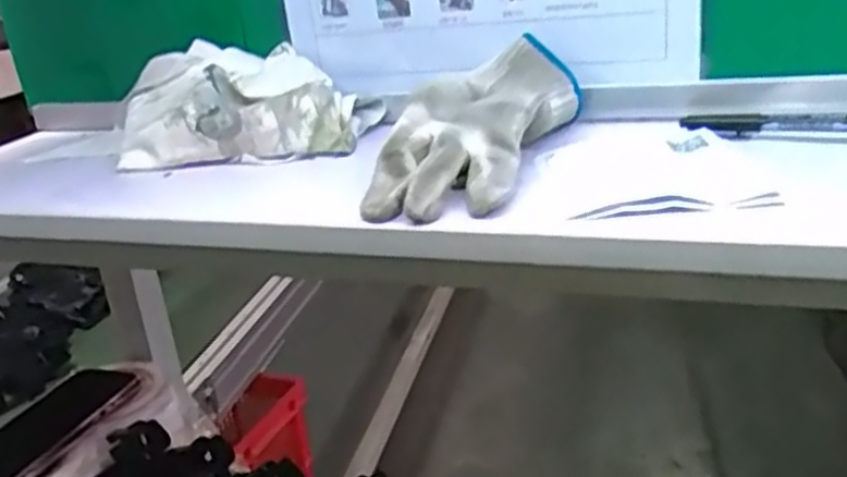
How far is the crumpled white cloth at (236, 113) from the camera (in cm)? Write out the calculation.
Edge pixels: (123, 125), (385, 108)
True size ≈ 19.3 cm
Apparent size = √((385 - 123)² + (125 - 108)²) = 263 px
Focal length ≈ 780 px
Distance from the camera = focal length × true size / apparent size = 780 × 19.3 / 263 = 57.2 cm
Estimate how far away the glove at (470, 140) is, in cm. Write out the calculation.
Edge pixels: (529, 34), (375, 223)
True size ≈ 14.7 cm
Apparent size = √((529 - 375)² + (223 - 34)²) = 244 px
Distance from the camera = focal length × true size / apparent size = 780 × 14.7 / 244 = 47.0 cm
